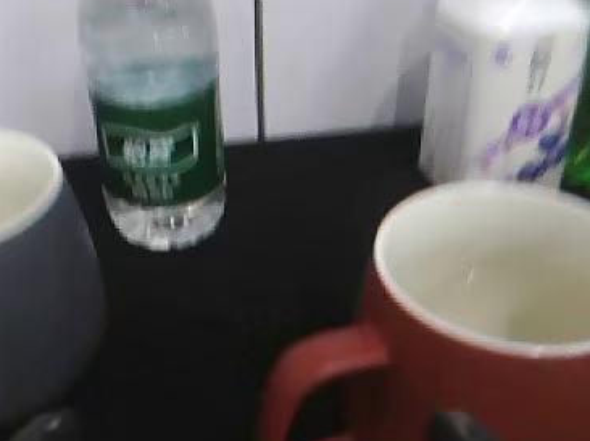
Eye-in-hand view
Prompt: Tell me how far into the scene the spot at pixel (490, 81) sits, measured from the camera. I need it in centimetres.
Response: 35.8 centimeters.

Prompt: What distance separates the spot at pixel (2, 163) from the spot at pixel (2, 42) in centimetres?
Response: 13.1 centimeters.

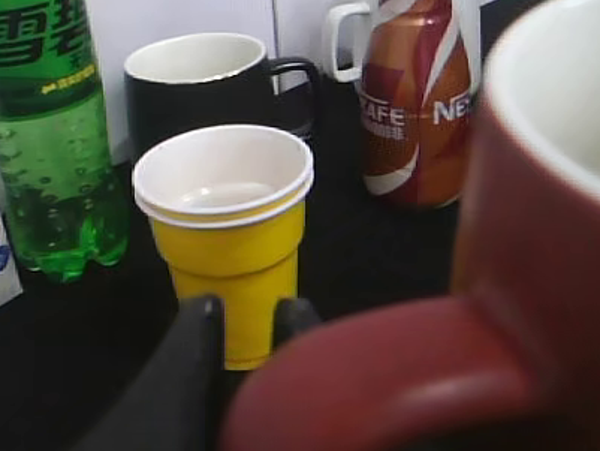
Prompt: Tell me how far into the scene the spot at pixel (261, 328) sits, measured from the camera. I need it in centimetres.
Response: 30.1 centimeters.

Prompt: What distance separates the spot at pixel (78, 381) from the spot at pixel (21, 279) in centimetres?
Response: 8.6 centimeters.

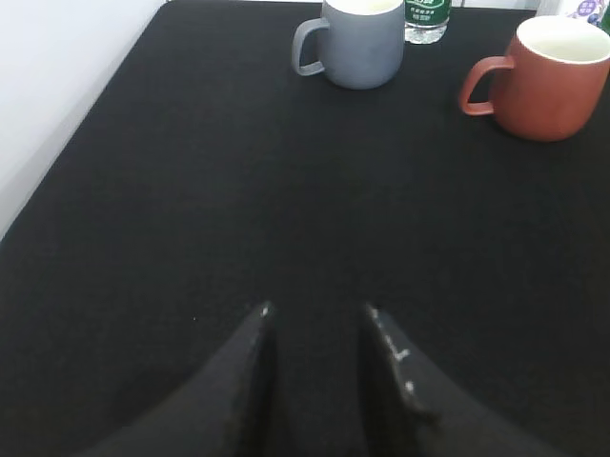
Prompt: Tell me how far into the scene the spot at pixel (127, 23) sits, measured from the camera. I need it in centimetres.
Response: 56.1 centimeters.

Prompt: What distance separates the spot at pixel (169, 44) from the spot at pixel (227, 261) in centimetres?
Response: 32.8 centimeters.

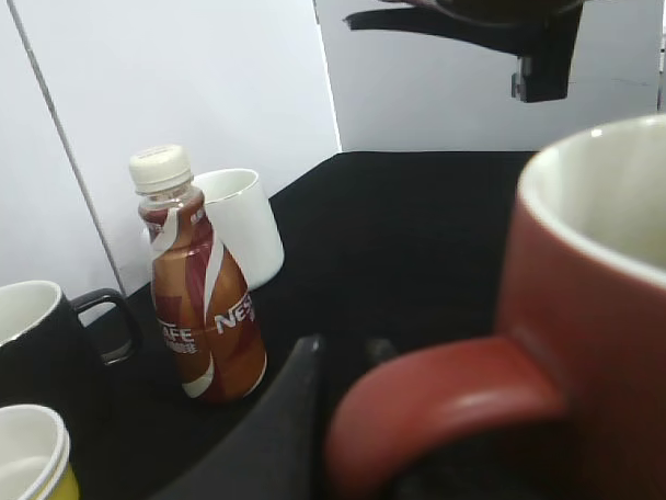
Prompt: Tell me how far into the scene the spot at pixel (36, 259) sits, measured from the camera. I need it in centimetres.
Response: 42.4 centimeters.

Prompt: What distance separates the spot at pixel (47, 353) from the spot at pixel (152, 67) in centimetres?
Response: 29.8 centimeters.

